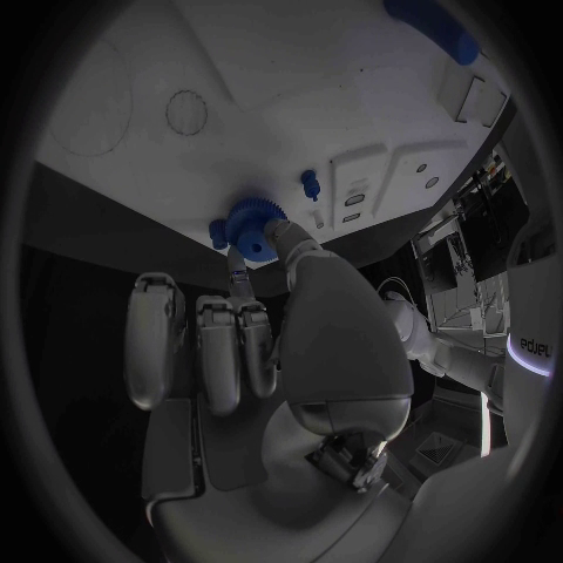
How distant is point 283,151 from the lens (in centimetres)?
10.0

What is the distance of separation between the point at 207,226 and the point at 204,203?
3.3cm

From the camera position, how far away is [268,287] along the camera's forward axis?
486 mm

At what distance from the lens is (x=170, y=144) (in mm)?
69

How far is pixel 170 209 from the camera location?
4.53 inches

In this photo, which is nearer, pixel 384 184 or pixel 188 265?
pixel 384 184

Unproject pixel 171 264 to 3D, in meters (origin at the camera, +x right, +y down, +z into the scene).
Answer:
(-0.162, -0.020, 0.208)

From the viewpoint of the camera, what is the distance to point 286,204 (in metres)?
0.16

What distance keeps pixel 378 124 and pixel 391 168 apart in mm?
54

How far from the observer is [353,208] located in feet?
0.56

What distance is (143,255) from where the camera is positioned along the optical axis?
162 mm

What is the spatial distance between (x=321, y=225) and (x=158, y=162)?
171 mm

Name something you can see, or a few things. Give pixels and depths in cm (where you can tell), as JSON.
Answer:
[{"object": "small blue peg", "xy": [310, 182], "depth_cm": 12.2}, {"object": "gear", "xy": [251, 219]}]

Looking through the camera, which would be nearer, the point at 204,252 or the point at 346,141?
the point at 346,141

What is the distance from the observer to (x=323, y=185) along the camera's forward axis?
14.2 centimetres

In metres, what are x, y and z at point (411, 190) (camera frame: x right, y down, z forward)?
(0.176, -0.095, 0.150)

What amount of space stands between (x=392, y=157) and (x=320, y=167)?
7.4cm

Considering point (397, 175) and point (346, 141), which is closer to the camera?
point (346, 141)
